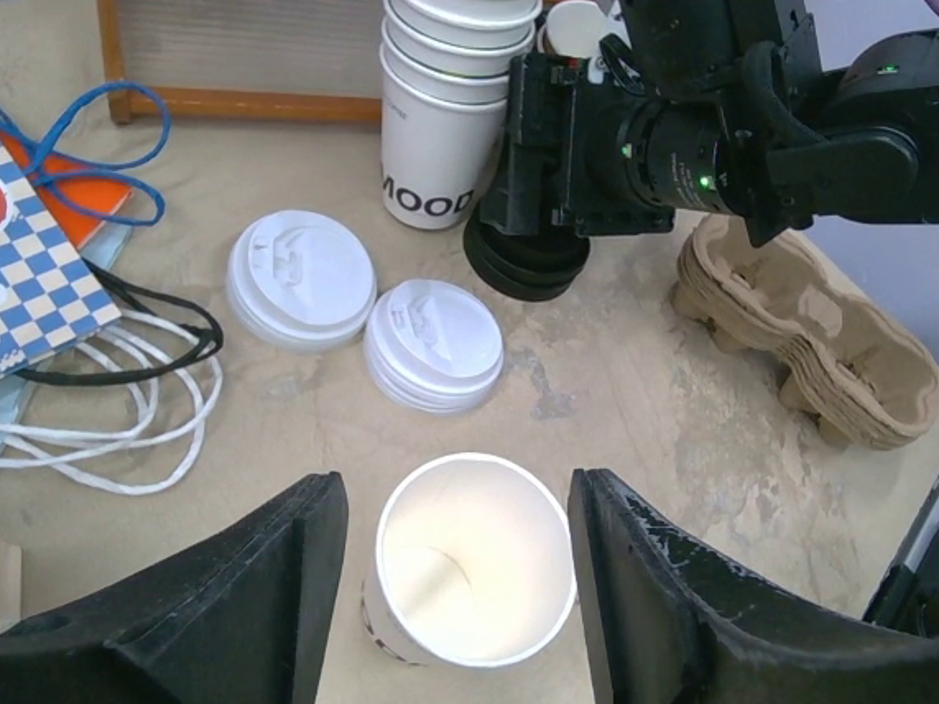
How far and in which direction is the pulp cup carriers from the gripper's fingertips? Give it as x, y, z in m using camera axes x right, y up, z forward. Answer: (0.222, 0.052, 0.348)
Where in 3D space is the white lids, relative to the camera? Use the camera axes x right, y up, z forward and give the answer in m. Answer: (-0.118, 0.053, 0.421)
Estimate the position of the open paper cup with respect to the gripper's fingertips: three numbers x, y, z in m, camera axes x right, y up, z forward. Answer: (-0.006, -0.084, 0.240)
